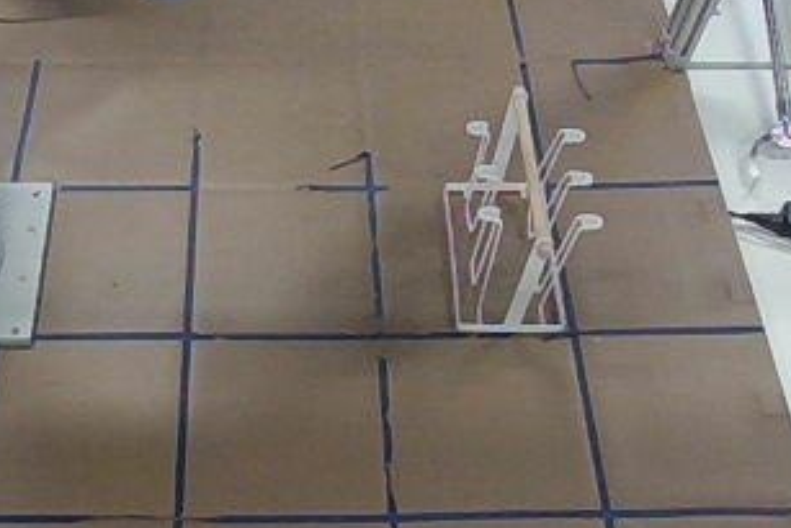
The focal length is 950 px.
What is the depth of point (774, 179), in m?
1.40
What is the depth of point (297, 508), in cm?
106.6
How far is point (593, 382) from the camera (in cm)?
114.3
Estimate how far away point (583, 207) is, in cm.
127.2
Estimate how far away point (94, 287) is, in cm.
122.0
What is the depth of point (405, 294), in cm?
120.9
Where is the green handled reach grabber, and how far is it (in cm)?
(784, 132), 141.8 cm
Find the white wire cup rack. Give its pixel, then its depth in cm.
(508, 253), 122.8 cm
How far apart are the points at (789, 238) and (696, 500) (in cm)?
50.6
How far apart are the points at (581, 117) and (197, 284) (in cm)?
60.7
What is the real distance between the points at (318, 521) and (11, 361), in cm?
42.5
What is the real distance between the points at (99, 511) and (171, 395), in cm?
16.5
